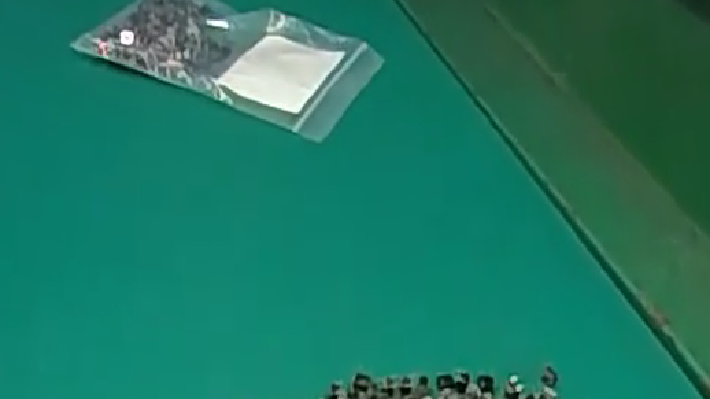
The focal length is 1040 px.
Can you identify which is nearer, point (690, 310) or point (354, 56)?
point (690, 310)

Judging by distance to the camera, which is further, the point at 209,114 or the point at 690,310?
the point at 209,114

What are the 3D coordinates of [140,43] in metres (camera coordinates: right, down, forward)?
(-0.121, -0.088, 0.579)

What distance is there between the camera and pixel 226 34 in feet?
1.953

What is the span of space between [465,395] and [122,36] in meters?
0.294

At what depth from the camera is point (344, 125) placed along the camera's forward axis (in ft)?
1.799

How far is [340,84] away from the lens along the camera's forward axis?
1.896 feet

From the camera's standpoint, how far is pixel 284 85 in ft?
1.817

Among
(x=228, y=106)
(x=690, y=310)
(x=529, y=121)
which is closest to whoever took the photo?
(x=690, y=310)

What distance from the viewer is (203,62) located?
0.575 m

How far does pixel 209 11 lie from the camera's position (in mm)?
612

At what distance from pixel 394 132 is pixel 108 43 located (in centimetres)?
16.7

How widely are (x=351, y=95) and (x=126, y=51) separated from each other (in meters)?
0.126

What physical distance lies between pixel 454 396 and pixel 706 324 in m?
0.135

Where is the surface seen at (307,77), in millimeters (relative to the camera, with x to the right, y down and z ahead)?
(-26, -66, 567)

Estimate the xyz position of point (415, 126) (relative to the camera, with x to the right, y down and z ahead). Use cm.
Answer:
(3.1, -3.7, 54.0)

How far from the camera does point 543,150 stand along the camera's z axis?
56.3 centimetres

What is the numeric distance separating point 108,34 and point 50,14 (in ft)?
1.521

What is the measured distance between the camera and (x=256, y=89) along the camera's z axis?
21.54 inches

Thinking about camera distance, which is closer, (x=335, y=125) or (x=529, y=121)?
(x=335, y=125)

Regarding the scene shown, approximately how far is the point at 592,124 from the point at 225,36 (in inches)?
8.31

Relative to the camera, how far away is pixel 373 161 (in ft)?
1.832

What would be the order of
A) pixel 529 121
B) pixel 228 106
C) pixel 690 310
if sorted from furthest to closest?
pixel 529 121 → pixel 228 106 → pixel 690 310
